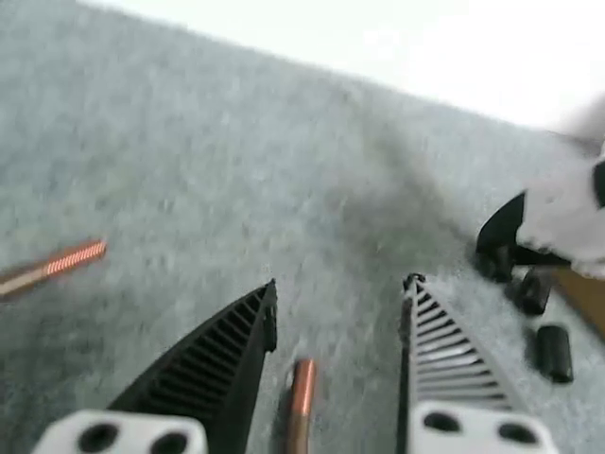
(1) distance from camera to the point at (281,296)? No need to be exact.
Solution: 230 mm
(2) closest to cam between the point at (575,93) and the point at (273,383)?
Solution: the point at (273,383)
(3) Please tell me whether the point at (299,297) or the point at (184,138) is farther from the camera.
Solution: the point at (184,138)
(4) Compute the depth of the point at (268,123) in camera coordinates. No need to be exact.
Solution: 326 mm
(5) distance camera the point at (355,180)
No need to be exact.
Solution: 319 mm
(6) Give the 3D distance separating the point at (299,297) and the point at (273,383). No need to be exact.
Solution: 50 mm
(7) How far from the point at (575,93) is the point at (268,123)? No need to be exact.
Solution: 362 mm
